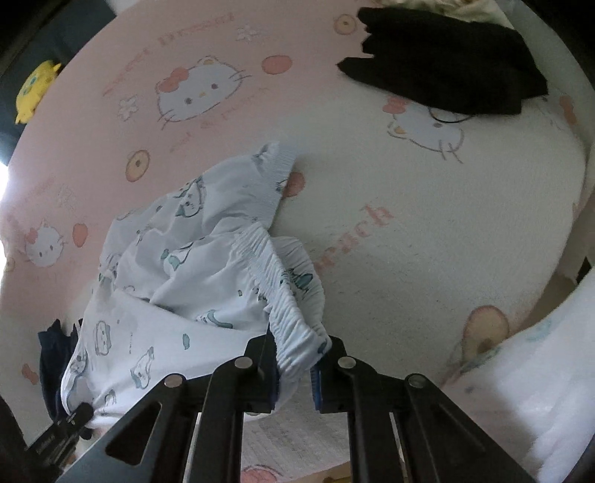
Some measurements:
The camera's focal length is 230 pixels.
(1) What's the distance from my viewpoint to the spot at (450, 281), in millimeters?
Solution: ~141mm
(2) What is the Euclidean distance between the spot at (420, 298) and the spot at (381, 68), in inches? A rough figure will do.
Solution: ~12in
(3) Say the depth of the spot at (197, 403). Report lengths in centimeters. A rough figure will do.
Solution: ~6cm
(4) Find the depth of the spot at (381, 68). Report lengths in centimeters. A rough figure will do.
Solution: ~23cm
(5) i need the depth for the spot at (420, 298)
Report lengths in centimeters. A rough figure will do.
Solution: ~14cm
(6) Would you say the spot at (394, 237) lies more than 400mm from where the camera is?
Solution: no
